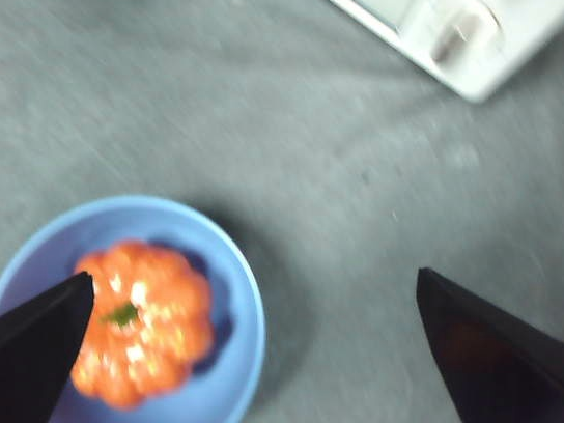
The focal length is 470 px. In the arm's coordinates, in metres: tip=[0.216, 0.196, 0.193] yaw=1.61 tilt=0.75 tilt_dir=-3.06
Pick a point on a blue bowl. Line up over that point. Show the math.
Blue bowl: pixel (218, 394)
Going straight down, the gripper lands at: (263, 319)
Error right in the image ≈ -0.024 m
Error up in the image ≈ -0.035 m
Image right, in the arm's axes = (cos(yaw), sin(yaw)) = (cos(1.61), sin(1.61)) = (-0.039, 0.999)
Image up, in the arm's axes = (-sin(yaw), cos(yaw)) = (-0.999, -0.039)
Move = error right × image right + error up × image up = -0.024 × (-0.039, 0.999) + (-0.035) × (-0.999, -0.039) = (0.036, -0.023) m
Target = tip + move = (0.216, 0.196) + (0.036, -0.023) = (0.252, 0.173) m
Distance to move = √(0.036² + (-0.023)²) = 0.043 m
Lined up to begin with (within 0.02 m)? 0.043 ≥ 0.02, so no
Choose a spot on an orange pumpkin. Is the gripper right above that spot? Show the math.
Orange pumpkin: pixel (148, 330)
Going straight down, the gripper lands at: (263, 319)
Error right in the image ≈ -0.055 m
Error up in the image ≈ -0.006 m
Image right, in the arm's axes = (cos(yaw), sin(yaw)) = (cos(1.61), sin(1.61)) = (-0.039, 0.999)
Image up, in the arm's axes = (-sin(yaw), cos(yaw)) = (-0.999, -0.039)
Move = error right × image right + error up × image up = -0.055 × (-0.039, 0.999) + (-0.006) × (-0.999, -0.039) = (0.008, -0.055) m
Target = tip + move = (0.216, 0.196) + (0.008, -0.055) = (0.224, 0.141) m
Distance to move = √(0.008² + (-0.055)²) = 0.056 m
Lined up (within 0.02 m)? 0.056 ≥ 0.02, so no
